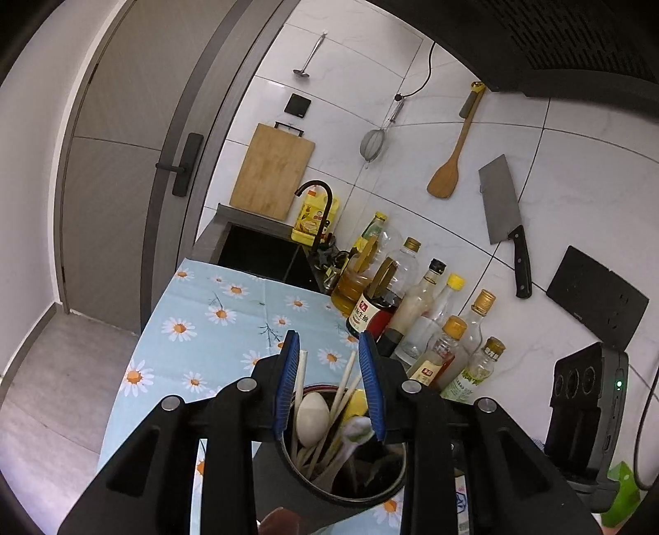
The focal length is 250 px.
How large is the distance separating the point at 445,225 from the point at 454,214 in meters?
0.04

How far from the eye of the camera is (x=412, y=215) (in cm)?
66.4

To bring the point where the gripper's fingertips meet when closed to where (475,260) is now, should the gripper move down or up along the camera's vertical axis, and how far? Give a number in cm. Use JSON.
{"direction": "up", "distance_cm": 6.4}

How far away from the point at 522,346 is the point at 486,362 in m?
0.07

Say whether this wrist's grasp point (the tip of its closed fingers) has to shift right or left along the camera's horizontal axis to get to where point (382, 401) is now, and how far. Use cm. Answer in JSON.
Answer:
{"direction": "right", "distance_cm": 1.7}

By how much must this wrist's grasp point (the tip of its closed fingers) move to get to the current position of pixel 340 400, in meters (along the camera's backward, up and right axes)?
(-0.056, -0.065, 0.007)

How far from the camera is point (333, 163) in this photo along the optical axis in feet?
3.34

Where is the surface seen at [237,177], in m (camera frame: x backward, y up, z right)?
(-0.949, 0.404, -0.390)

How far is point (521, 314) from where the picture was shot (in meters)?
0.33

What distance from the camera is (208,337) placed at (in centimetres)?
38.7

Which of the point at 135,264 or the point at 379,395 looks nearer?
the point at 379,395

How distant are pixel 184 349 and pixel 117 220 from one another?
1.02 meters

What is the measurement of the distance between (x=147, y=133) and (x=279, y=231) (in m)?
0.77

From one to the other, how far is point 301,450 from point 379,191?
0.86 meters

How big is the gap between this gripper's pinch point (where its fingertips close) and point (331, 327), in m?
0.46

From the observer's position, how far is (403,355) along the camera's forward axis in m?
0.48

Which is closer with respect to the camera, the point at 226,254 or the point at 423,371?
the point at 423,371

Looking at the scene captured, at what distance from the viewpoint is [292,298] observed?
2.068 ft

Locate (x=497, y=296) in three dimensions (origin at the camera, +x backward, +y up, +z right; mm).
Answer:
(-380, -38, 293)

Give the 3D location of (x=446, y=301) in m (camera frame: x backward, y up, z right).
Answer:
(-0.434, -0.048, 0.213)

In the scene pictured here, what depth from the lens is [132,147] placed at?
749 millimetres

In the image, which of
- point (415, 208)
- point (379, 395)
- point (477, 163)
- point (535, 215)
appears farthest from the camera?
point (415, 208)

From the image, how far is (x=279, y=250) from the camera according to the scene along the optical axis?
104.0cm

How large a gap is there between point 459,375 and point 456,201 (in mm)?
382

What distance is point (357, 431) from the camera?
0.18 m

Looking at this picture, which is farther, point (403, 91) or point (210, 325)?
point (403, 91)

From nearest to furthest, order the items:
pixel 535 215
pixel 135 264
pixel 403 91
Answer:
pixel 535 215 < pixel 403 91 < pixel 135 264
